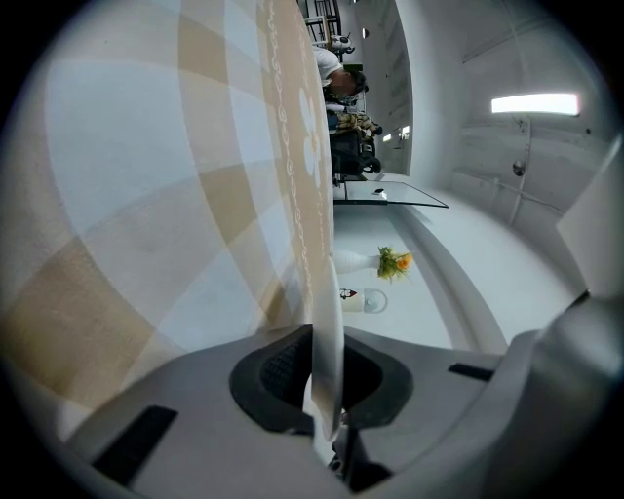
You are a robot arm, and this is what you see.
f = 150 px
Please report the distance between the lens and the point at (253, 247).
Measured from the camera, the point at (253, 247) is 7.8 centimeters away.

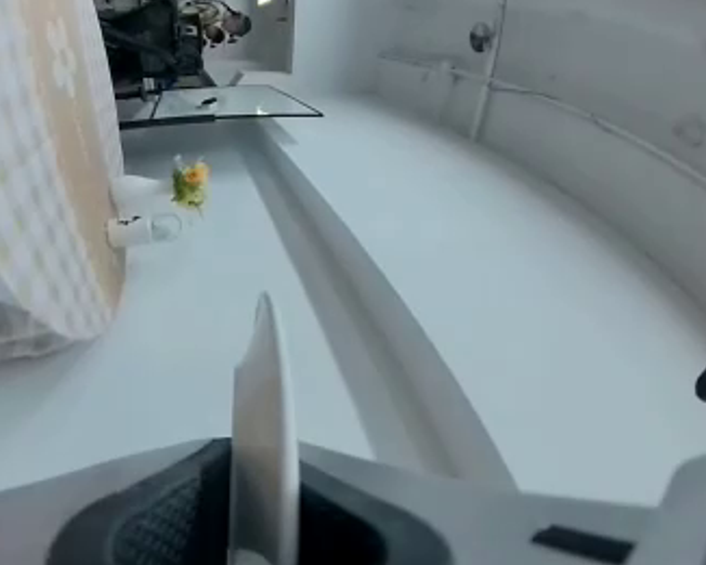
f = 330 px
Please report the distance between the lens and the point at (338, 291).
Measured from the camera, the point at (338, 291) is 105.8 centimeters away.

